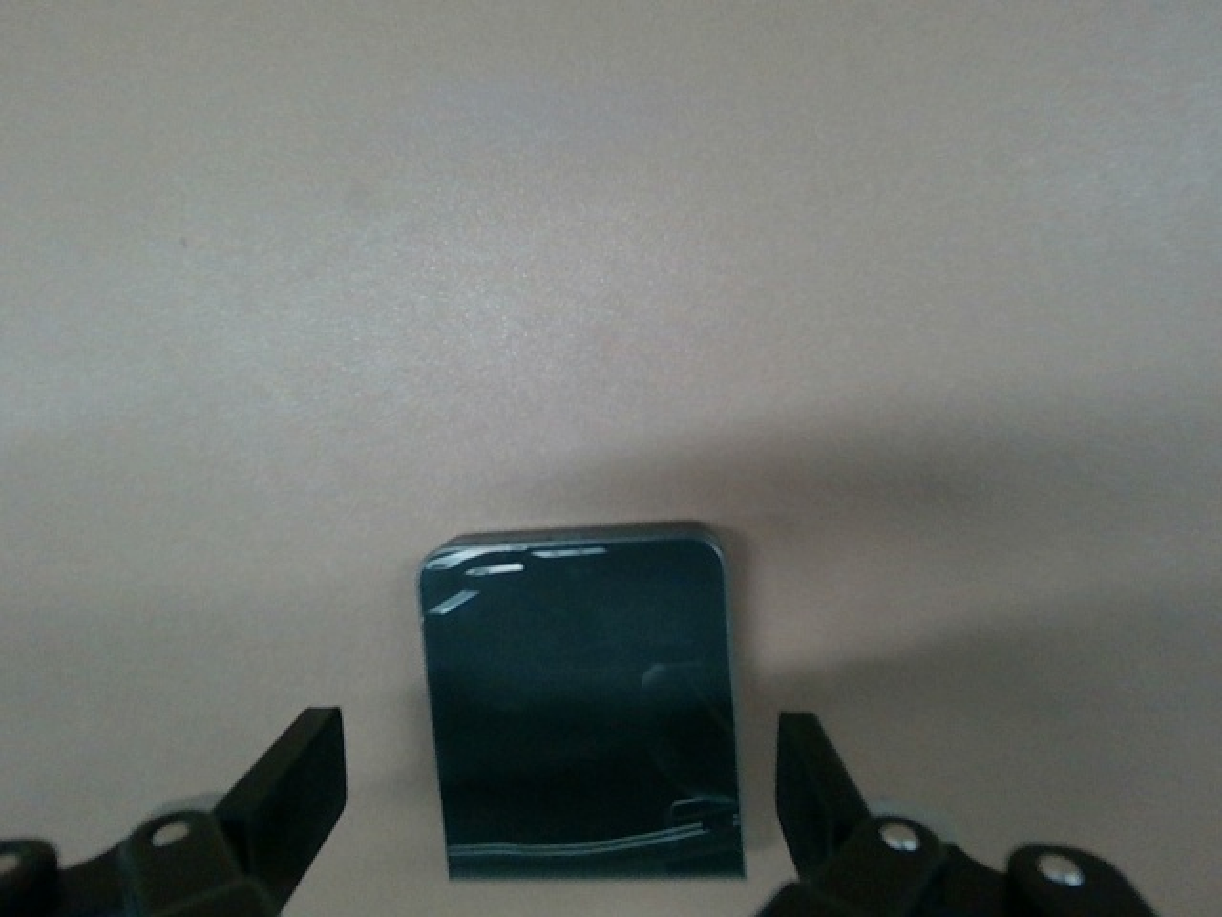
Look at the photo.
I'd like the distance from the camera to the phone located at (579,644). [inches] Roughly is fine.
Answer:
7 in
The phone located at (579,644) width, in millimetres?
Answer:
72 mm
